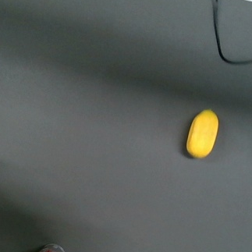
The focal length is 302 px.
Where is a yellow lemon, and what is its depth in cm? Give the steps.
Location: (202, 132)
Edge pixels: (196, 157), (209, 109)
Apparent size = sqrt((209 - 196)^2 + (157 - 109)^2) = 50 px
Physical size ≈ 9.1 cm
Distance = focal length * physical size / apparent size = 302 * 9.1 / 50 = 55.0 cm
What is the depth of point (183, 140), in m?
0.58
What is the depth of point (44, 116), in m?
0.59
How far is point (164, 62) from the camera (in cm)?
57.4
